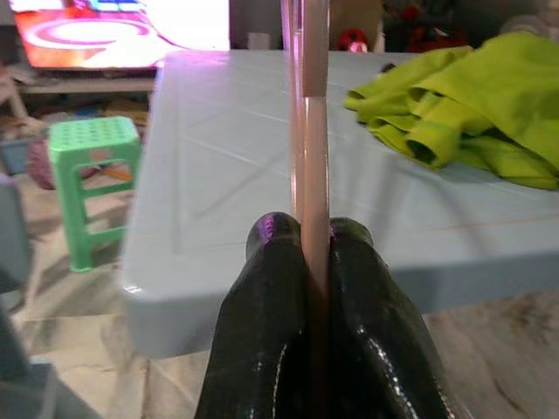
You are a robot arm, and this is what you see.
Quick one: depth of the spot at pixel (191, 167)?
30.2 centimeters.
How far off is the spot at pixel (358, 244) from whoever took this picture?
7.5 centimeters.
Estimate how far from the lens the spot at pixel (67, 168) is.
100.6 centimeters.
